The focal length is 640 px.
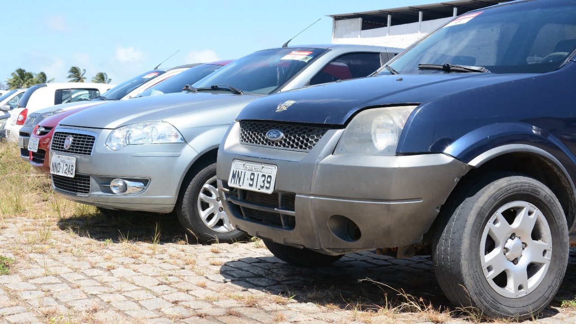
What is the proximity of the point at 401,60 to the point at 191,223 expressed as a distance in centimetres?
220

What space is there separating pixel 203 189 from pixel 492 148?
2.82 m

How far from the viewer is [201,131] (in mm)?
5430

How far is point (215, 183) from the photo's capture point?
5562 mm

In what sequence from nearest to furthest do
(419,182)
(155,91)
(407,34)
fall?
(419,182)
(155,91)
(407,34)

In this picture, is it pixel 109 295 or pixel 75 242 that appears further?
pixel 75 242

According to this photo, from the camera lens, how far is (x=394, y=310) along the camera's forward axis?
3.65m

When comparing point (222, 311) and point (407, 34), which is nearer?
point (222, 311)

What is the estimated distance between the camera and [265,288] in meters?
4.19

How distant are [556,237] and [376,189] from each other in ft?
3.71

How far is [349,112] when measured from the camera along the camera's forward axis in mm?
3387

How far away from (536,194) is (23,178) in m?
7.35

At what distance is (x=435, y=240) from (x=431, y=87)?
33.0 inches

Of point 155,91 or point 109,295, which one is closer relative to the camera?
point 109,295

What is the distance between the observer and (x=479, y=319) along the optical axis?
3355 mm

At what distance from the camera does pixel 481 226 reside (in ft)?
10.8

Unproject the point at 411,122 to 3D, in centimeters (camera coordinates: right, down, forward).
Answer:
(63, -20, 323)

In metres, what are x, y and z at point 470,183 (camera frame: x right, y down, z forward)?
(0.97, 0.12, 3.39)

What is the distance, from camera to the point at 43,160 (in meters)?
7.19

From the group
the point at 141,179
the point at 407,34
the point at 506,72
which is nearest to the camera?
the point at 506,72

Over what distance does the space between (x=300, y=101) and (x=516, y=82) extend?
120cm

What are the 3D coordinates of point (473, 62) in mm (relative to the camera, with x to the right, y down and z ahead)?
(1214, -650, 4191)

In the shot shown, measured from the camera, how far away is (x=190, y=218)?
17.7 ft
